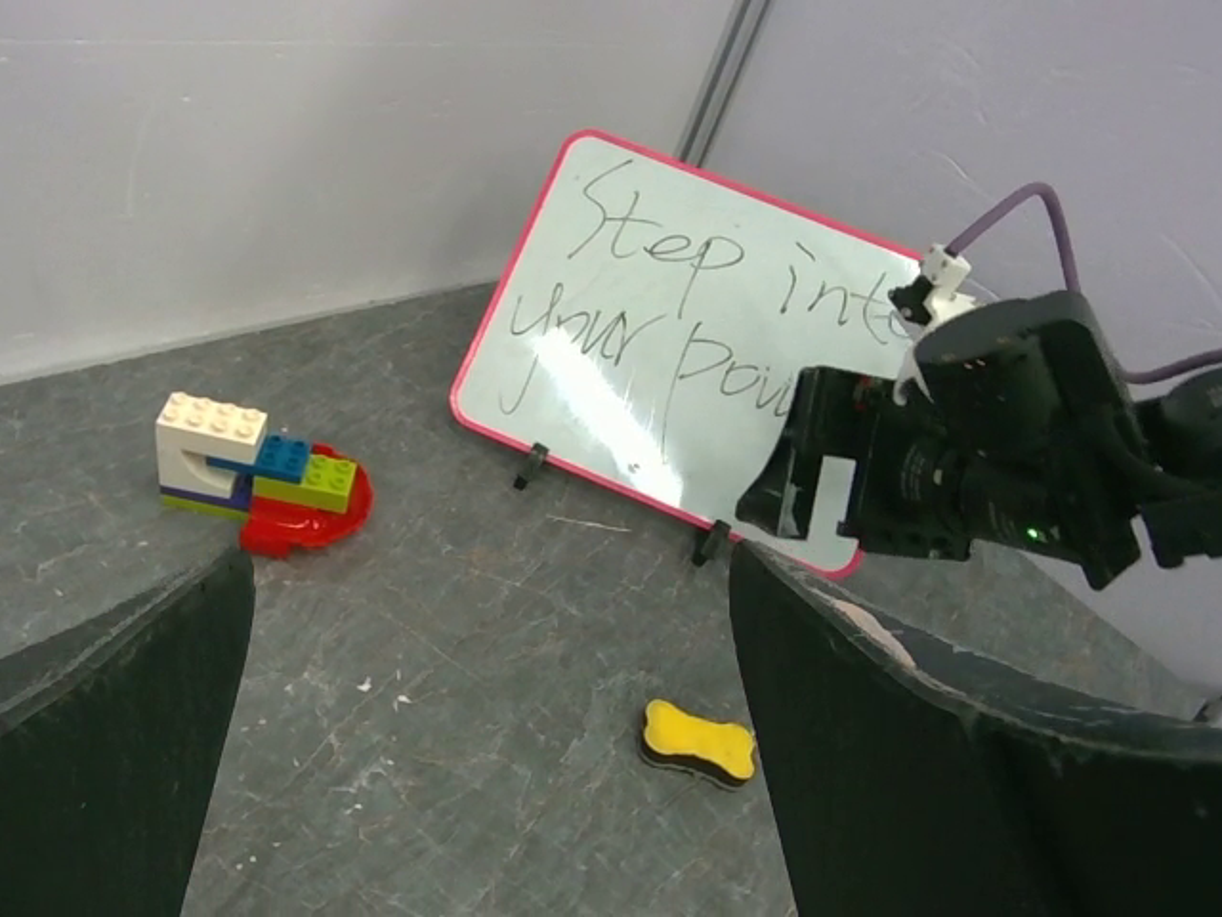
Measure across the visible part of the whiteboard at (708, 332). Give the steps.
Actual span ≈ 27.7 cm
Endpoints: (643, 501), (762, 195)
Span in the image = sqrt((762 - 643)^2 + (501 - 195)^2) = 328 px
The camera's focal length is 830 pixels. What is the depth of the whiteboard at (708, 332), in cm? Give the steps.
Depth = focal length * actual span / span in the image = 830 * 27.7 / 328 = 70.1 cm
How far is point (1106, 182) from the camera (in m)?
0.67
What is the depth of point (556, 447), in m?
0.66
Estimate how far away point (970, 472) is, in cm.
40.3
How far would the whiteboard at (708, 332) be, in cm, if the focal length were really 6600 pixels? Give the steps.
Depth = focal length * actual span / span in the image = 6600 * 27.7 / 328 = 557.4 cm
